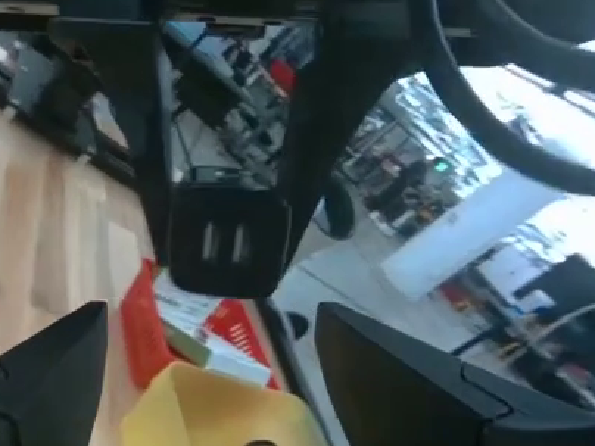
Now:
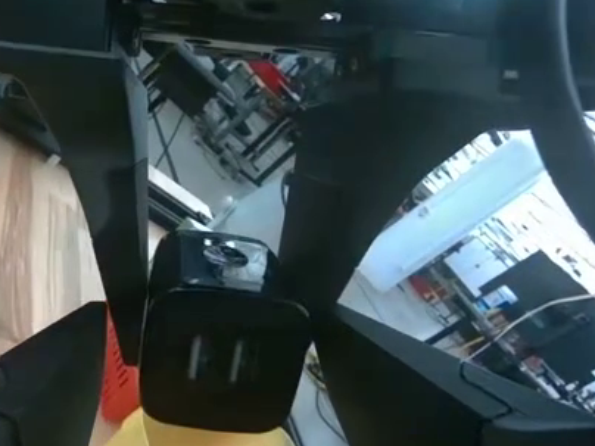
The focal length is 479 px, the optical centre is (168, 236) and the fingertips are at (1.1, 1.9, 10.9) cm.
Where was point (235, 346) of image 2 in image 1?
[236, 230]
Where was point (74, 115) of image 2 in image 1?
[121, 72]
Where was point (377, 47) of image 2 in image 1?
[333, 14]
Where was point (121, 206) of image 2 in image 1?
[153, 141]
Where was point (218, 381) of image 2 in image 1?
[225, 261]
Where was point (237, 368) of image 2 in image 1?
[239, 250]
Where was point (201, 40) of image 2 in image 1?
[207, 17]
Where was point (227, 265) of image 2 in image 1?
[228, 175]
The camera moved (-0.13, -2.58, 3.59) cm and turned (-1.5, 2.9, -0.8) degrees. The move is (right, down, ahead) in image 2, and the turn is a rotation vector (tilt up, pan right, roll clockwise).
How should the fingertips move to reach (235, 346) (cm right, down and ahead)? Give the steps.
In image 1: (236, 230)
Lens distortion: small
With the camera's turn undone = (236, 230) rotated by (1.5, -2.9, 0.8) degrees = (212, 218)
Disparity in y = 218 - 346 = -128 px
Pixels from centre = 218 - 236 = -18 px
Depth = (focal length * move down - pixels from centre * move ahead) / disparity = (479 * (-2.58) - (-18) * 3.59) / (-128) = (-1235.82 - (-64.62)) / (-128) = -1171.2 / (-128) = 9.2 cm
Right of the camera = (x - centre x) * depth / focal length = (235 - 168) * 9.2 / 479 = 1.3 cm
Down from the camera = (y - centre y) * depth / focal length = (346 - 236) * 9.2 / 479 = 2.1 cm
Offset = (right, down, depth) - fingertips = (1.3, 2.1, 9.2) - (1.1, 1.9, 10.9) = (0.2, 0.2, -1.7) cm
Between the fingers? yes
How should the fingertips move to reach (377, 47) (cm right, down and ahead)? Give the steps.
In image 1: (333, 14)
Lens distortion: small
With the camera's turn undone = (333, 14) rotated by (1.5, -2.9, 0.8) degrees = (311, 4)
Disparity in x = 311 - 377 = -66 px
Pixels from centre = 311 - 168 = 143 px
Depth = (focal length * move right - pixels from centre * move ahead) / disparity = (479 * (-0.13) - 143 * 3.59) / (-66) = (-62.27 - 513.37) / (-66) = -575.64 / (-66) = 8.7 cm
Right of the camera = (x - centre x) * depth / focal length = (377 - 168) * 8.7 / 479 = 3.8 cm
Down from the camera = (y - centre y) * depth / focal length = (47 - 236) * 8.7 / 479 = -3.4 cm
Offset = (right, down, depth) - fingertips = (3.8, -3.4, 8.7) - (1.1, 1.9, 10.9) = (2.7, -5.3, -2.2) cm
Between the fingers? no
